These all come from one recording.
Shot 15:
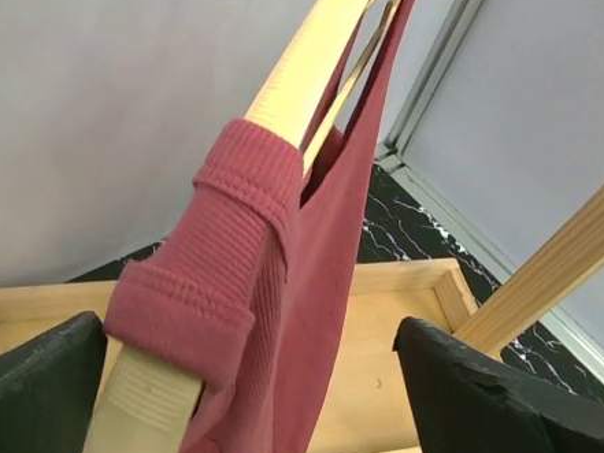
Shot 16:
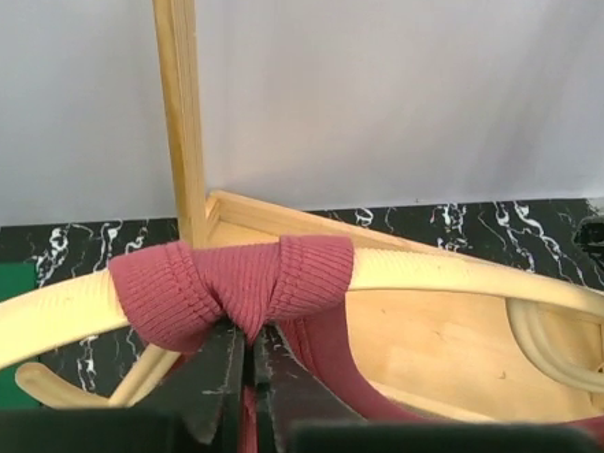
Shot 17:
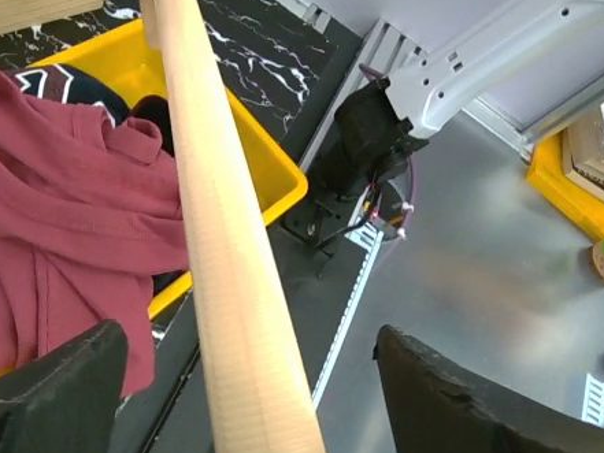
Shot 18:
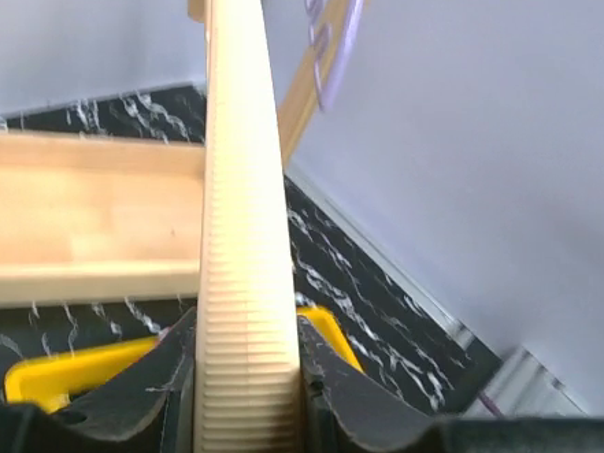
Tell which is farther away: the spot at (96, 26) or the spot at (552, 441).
spot at (96, 26)
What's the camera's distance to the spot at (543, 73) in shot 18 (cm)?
72.2
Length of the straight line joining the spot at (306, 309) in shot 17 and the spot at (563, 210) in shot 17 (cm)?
48.3
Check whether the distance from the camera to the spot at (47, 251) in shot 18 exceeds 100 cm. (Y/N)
N
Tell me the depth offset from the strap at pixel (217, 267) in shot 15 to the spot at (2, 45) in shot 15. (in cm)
24.1
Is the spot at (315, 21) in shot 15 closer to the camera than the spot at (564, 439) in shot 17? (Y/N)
N
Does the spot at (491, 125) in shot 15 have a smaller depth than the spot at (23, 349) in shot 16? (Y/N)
N
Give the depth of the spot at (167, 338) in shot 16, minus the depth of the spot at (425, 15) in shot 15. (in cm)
-58.4
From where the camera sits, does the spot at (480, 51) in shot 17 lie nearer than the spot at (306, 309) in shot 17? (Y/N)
Y
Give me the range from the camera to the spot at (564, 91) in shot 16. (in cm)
74.0
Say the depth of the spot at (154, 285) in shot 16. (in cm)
12.8
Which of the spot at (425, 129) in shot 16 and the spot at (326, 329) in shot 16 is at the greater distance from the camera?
spot at (425, 129) in shot 16
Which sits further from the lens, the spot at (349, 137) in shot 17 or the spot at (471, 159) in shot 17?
spot at (471, 159) in shot 17
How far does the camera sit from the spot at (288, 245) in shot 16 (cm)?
13.5
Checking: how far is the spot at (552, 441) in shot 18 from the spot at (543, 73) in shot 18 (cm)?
77.6
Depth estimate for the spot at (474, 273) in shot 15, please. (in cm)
76.7
